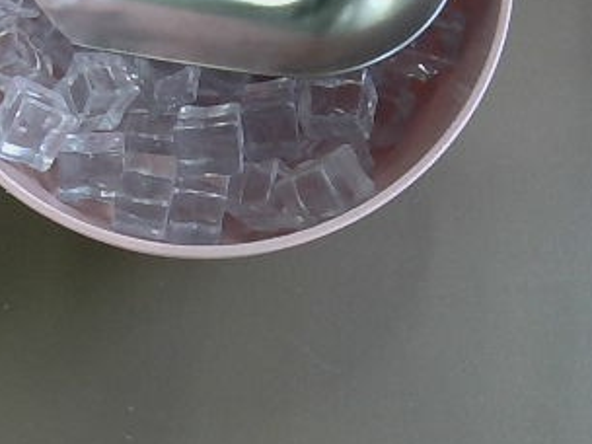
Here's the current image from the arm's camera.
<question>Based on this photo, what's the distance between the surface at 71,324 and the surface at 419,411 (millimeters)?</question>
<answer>Somewhere around 146 mm.</answer>
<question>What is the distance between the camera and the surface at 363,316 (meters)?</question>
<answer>It's roughly 0.374 m from the lens.</answer>
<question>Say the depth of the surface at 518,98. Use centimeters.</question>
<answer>Maybe 40.3 cm.</answer>
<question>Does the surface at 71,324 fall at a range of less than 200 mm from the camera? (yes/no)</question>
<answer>No</answer>
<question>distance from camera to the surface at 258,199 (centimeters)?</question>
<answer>It's about 32.7 cm away.</answer>
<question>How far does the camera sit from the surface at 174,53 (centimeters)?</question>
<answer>I'd estimate 31.6 cm.</answer>
